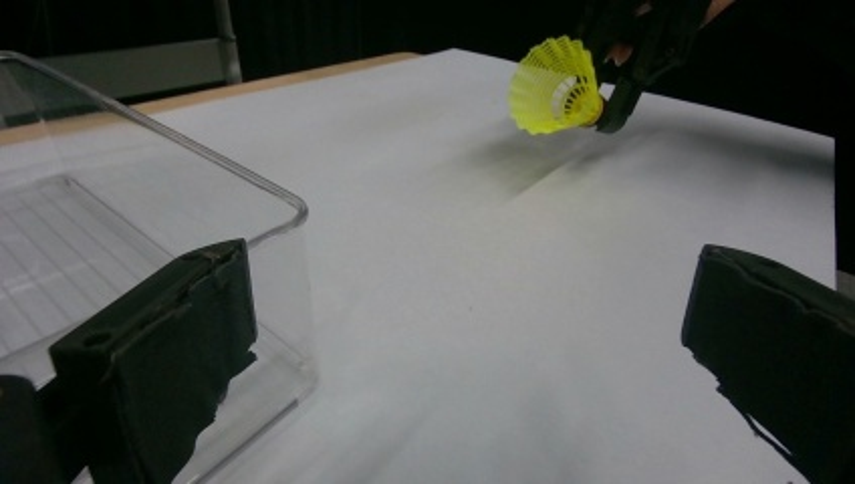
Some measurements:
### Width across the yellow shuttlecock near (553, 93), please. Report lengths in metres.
0.058

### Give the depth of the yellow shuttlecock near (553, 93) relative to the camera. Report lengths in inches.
12.1

